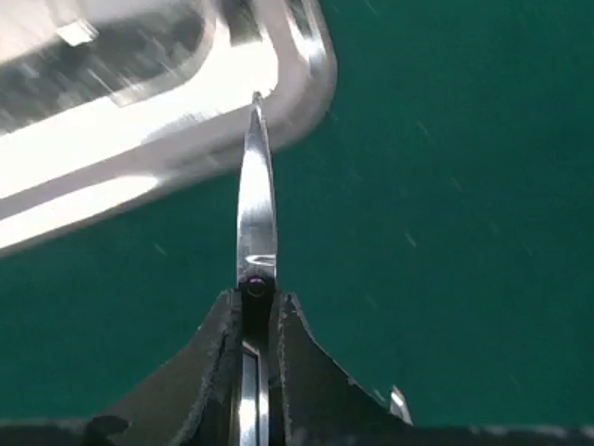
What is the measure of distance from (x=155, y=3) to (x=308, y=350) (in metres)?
0.178

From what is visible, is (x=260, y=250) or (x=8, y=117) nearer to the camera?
(x=260, y=250)

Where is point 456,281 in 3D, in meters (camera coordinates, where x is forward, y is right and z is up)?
(0.251, 0.068, -0.025)

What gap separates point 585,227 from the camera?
0.816 ft

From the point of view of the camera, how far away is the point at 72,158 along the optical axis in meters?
0.240

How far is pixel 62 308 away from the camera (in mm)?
251

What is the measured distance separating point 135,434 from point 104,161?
0.190 m

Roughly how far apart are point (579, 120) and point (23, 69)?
23.0cm

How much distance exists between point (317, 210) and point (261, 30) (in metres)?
0.077

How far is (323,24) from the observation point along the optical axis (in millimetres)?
233

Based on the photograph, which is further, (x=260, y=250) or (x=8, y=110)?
(x=8, y=110)

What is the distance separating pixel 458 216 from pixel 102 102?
0.155 m

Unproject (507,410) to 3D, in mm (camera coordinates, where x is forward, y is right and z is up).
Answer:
(259, 93, -82)

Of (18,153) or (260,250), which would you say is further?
(18,153)

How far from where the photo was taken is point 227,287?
0.821 feet

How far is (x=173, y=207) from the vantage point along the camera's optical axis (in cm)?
24.5

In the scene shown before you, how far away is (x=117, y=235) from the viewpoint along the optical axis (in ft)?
0.808

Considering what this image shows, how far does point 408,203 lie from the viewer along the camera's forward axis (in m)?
0.246

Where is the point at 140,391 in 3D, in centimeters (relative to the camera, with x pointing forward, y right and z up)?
(8.8, -2.3, -2.5)

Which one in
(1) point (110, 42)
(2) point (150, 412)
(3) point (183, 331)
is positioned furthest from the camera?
(3) point (183, 331)

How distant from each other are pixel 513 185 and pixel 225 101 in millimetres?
125

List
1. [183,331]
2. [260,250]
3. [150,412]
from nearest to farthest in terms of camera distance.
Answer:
[150,412], [260,250], [183,331]

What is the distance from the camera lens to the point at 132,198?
24.4 cm
